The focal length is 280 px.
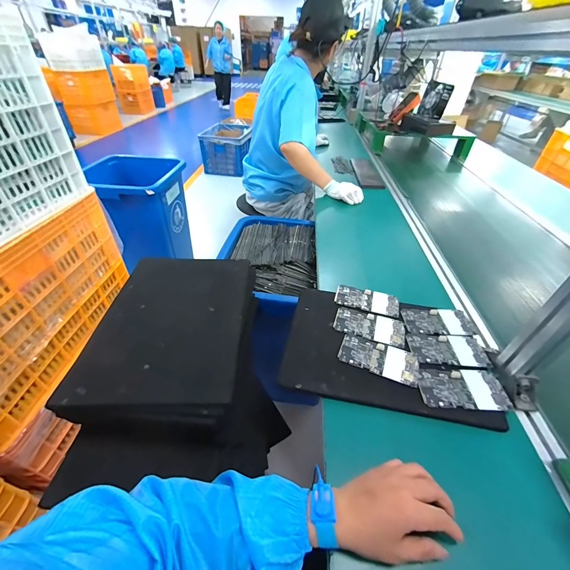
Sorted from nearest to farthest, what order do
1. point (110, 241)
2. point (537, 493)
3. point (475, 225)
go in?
point (537, 493), point (110, 241), point (475, 225)

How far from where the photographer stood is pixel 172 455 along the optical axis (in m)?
0.479

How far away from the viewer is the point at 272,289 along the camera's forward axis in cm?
80.5

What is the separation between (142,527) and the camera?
27.1 centimetres

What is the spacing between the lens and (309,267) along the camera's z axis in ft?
2.936

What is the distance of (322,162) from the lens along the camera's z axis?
142.6 cm

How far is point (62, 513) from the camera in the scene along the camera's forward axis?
0.898 feet

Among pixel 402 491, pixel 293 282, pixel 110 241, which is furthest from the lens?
pixel 110 241

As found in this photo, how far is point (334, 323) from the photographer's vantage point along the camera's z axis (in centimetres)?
54.9

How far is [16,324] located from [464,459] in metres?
0.986

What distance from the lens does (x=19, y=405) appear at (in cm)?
72.0

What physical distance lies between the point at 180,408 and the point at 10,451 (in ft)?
2.185

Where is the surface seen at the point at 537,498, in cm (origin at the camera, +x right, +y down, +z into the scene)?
(31.2, 26.4, 34.4)

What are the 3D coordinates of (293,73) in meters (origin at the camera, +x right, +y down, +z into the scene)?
(0.032, -0.826, 1.086)

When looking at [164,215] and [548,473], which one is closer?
[548,473]

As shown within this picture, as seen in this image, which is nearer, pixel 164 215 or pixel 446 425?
pixel 446 425

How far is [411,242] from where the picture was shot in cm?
85.4

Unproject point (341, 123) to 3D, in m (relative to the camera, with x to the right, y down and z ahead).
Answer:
(0.442, -1.257, 2.165)

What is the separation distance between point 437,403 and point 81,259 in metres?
1.022

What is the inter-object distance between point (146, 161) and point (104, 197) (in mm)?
558

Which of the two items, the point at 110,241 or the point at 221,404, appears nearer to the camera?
the point at 221,404

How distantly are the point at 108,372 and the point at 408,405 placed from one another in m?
0.455

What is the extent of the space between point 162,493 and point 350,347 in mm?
343
